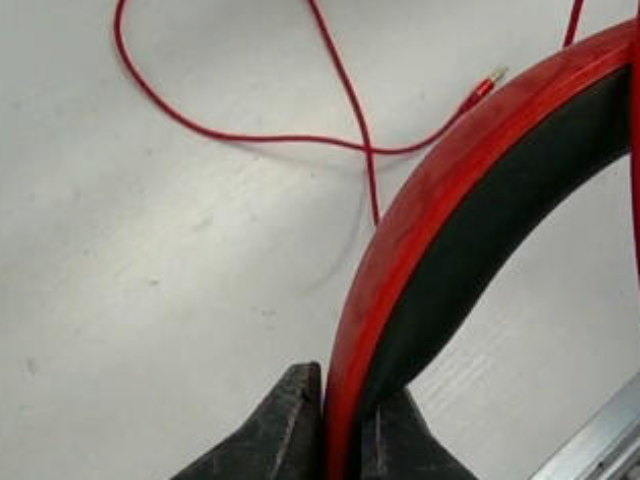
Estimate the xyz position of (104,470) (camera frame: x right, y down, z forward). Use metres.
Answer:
(-0.099, 0.107, 0.369)

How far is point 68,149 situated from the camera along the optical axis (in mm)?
391

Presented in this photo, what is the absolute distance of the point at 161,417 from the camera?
14.89 inches

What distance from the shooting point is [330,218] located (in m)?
0.414

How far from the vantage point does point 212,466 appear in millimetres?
94

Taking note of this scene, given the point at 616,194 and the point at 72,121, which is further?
the point at 616,194

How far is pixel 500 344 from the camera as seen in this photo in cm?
42.2

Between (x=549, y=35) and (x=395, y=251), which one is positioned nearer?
(x=395, y=251)

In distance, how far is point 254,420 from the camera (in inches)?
4.41

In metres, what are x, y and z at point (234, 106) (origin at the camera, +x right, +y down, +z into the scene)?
(-0.042, -0.067, 0.413)

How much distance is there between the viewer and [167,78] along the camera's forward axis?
1.339 feet

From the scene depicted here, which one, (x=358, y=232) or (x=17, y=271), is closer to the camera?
(x=17, y=271)

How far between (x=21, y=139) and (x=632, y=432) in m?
0.354

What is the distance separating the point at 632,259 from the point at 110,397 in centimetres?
29.4

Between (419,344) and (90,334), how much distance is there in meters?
0.292

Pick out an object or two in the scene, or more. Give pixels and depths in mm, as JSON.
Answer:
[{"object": "red headband", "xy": [549, 104], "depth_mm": 108}]

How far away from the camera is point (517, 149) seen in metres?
0.108

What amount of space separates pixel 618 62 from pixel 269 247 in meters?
0.305
